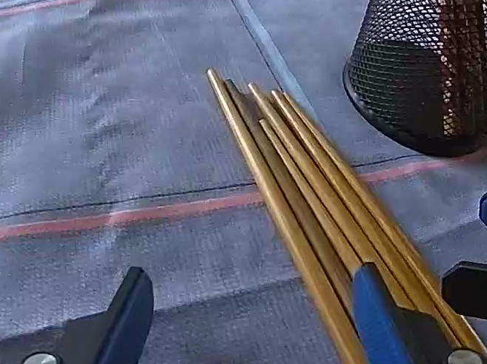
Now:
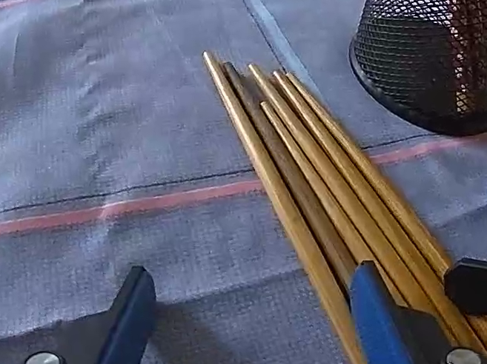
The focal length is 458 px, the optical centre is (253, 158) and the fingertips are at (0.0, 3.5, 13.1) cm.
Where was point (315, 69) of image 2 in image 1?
[310, 90]
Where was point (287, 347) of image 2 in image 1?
[284, 349]
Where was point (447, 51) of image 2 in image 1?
[436, 77]
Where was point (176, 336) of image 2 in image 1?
[178, 337]
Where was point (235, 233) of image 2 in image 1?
[236, 242]
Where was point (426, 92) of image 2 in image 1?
[415, 115]
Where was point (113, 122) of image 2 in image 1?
[119, 134]
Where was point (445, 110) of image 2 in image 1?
[433, 132]
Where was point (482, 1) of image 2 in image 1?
[472, 32]
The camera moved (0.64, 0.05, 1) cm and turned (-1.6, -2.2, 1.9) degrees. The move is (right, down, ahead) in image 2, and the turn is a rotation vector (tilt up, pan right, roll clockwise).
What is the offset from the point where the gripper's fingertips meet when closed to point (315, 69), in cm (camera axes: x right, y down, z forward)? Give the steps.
In image 1: (310, 90)
Lens distortion: small
With the camera's turn undone = (310, 90) rotated by (1.6, 2.2, -1.9) degrees = (326, 74)
Shift in x = 326 - 315 = 11 px
Pixels from centre = 326 - 253 = 73 px
Depth = (focal length · move right - pixels from centre · move ahead) / shift = (458 · 0.64 - 73 · 1) / 11 = (293.12 - 73) / 11 = 220.12 / 11 = 20.0 cm
Right of the camera = (x - centre x) · depth / focal length = (315 - 253) · 20.0 / 458 = 2.7 cm
Down from the camera = (y - centre y) · depth / focal length = (69 - 158) · 20.0 / 458 = -3.9 cm
Offset = (right, down, depth) - fingertips = (2.7, -3.9, 20.0) - (0.0, 3.5, 13.1) = (2.7, -7.4, 6.9) cm
If I closed now, would that point be between the fingertips? no
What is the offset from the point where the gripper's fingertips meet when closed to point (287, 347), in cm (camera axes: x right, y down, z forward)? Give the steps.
In image 1: (284, 349)
Lens distortion: significant, but it mostly cancels in the depth
With the camera's turn undone = (284, 349) rotated by (1.6, 2.2, -1.9) degrees = (307, 333)
Shift in x = 307 - 287 = 20 px
Pixels from centre = 307 - 253 = 54 px
Depth = (focal length · move right - pixels from centre · move ahead) / shift = (458 · 0.64 - 54 · 1) / 20 = (293.12 - 54) / 20 = 239.12 / 20 = 12.0 cm
Right of the camera ≈ 1.0 cm
Down from the camera ≈ 5.2 cm
Offset = (right, down, depth) - fingertips = (1.0, 5.2, 12.0) - (0.0, 3.5, 13.1) = (1.0, 1.7, -1.1) cm
If I closed now, would that point be between the fingertips? maybe
